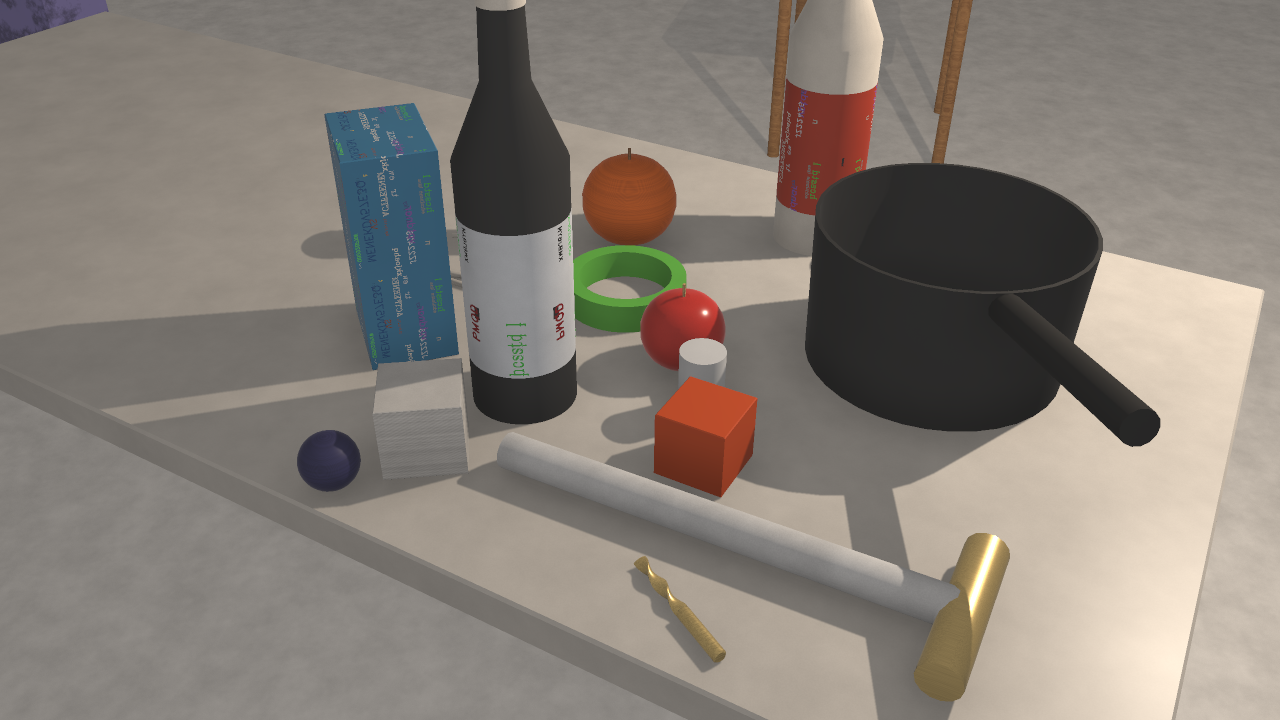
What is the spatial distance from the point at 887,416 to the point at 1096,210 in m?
1.845

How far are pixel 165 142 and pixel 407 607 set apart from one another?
64.8 cm

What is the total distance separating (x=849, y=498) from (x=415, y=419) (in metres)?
0.284

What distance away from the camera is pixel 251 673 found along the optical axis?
4.413ft

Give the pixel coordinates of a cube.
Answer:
[704,435]

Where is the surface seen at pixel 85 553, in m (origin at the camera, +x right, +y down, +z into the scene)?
(-0.764, 0.267, 1.511)

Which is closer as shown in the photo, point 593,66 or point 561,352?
point 561,352

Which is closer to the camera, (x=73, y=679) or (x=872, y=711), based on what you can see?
(x=872, y=711)

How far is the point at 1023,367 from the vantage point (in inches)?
29.37

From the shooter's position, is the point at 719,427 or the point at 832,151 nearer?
the point at 719,427

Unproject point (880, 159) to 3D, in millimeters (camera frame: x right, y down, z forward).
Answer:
(571, -476, 2603)

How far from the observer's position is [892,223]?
0.890 meters

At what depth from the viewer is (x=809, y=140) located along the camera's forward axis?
36.18 inches

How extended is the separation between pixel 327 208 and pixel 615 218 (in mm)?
296

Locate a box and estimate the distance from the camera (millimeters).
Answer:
(394, 232), 770 millimeters

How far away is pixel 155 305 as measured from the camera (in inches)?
35.44

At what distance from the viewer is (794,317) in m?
0.893

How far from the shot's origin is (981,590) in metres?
0.613

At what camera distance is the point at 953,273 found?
2.987ft
